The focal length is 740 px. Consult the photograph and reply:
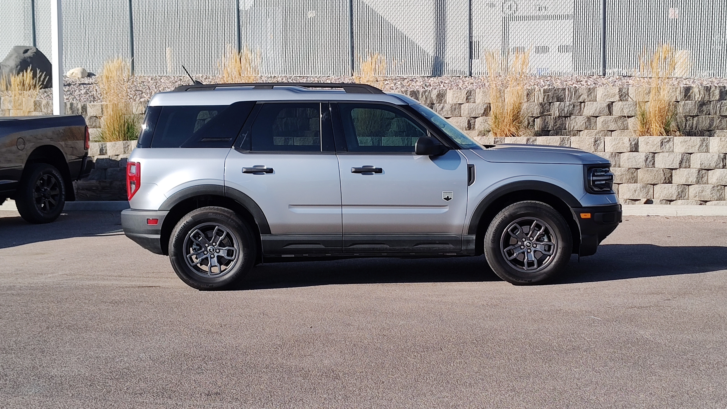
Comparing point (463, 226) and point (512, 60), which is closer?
point (463, 226)

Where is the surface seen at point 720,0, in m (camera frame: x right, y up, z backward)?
(9.25, 5.28, -19.25)

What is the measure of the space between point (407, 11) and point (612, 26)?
541 cm

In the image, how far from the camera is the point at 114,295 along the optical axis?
6.79 meters

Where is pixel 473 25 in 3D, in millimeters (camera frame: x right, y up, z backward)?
(2933, 4779, -19812)

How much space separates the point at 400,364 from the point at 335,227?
7.89 ft

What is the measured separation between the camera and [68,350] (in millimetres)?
5102

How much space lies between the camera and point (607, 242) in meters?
9.41

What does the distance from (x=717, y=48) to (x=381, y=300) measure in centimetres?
1604

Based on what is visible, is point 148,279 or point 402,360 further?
point 148,279

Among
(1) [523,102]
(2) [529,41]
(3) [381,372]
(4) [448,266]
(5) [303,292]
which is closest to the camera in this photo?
(3) [381,372]

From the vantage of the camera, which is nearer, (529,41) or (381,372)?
(381,372)

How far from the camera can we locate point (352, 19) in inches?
803

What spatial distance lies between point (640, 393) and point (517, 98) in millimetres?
10410

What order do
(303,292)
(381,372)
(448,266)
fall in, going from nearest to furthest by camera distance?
(381,372) → (303,292) → (448,266)

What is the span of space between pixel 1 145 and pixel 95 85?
11.6m

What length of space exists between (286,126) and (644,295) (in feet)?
11.8

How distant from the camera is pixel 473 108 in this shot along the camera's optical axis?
14.4m

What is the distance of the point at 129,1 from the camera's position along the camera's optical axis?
21125 millimetres

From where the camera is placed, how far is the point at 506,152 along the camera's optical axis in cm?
712

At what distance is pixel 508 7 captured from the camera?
20328 millimetres

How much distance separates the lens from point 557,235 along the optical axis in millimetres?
6926

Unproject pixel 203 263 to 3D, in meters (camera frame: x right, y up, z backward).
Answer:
(-1.51, -0.56, -6.98)
